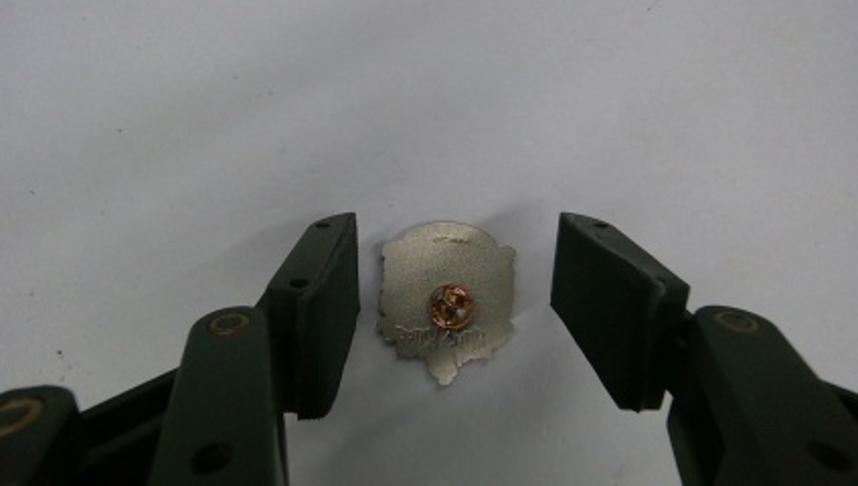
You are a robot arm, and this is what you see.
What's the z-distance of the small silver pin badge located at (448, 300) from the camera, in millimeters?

112

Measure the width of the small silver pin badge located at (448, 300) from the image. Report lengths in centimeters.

3.4

